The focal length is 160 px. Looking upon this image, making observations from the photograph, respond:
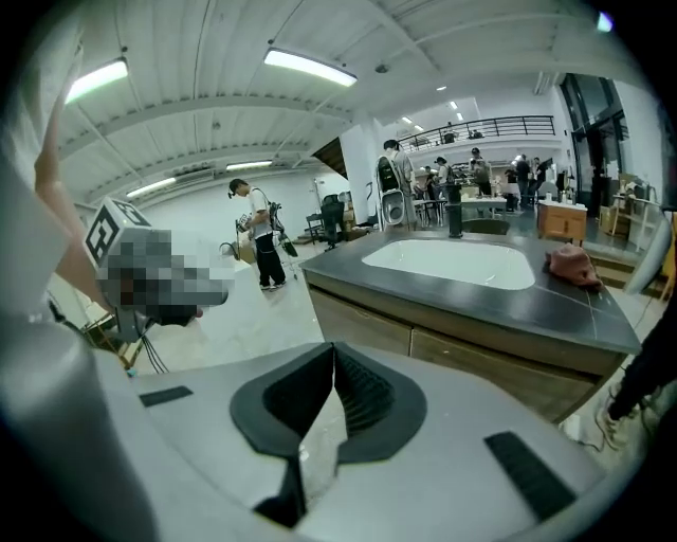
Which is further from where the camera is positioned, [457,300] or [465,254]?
[465,254]

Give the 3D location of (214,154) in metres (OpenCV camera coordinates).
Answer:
(-2.483, -2.284, 2.370)

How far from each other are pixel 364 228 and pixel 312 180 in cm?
249.5

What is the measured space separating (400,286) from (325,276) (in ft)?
0.704

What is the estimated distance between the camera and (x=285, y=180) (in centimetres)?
410.7

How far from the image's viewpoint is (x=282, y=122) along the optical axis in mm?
2282

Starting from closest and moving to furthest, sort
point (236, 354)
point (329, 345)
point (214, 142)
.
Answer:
point (329, 345) < point (236, 354) < point (214, 142)

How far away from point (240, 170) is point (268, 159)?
810 millimetres

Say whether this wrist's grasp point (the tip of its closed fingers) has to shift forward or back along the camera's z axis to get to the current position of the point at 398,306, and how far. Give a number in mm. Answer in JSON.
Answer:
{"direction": "forward", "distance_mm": 186}

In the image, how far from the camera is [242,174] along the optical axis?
3469 mm

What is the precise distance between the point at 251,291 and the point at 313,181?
4.046m

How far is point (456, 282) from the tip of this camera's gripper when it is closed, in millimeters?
275

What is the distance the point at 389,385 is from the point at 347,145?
153.89 inches

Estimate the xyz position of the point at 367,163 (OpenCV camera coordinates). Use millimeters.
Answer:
(612, -2055, 2848)

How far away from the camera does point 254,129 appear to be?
7.371ft

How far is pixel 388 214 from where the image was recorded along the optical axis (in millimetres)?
2034

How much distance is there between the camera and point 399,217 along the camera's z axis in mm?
1948

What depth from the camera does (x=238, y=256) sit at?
85.40 inches

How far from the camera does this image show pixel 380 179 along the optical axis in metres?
1.887

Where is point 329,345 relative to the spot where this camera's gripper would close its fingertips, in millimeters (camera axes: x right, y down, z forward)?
(2, 0, -6)

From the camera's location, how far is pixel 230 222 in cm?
363.7

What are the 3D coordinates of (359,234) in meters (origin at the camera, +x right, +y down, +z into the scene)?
(0.487, -0.706, 3.448)

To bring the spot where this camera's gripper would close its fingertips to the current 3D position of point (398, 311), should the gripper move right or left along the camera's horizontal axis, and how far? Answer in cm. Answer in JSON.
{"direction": "right", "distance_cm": 12.7}

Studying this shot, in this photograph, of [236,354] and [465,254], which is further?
[236,354]

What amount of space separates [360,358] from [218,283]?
6.92 inches

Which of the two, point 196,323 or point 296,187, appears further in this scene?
point 296,187

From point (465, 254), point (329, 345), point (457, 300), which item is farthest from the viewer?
point (465, 254)
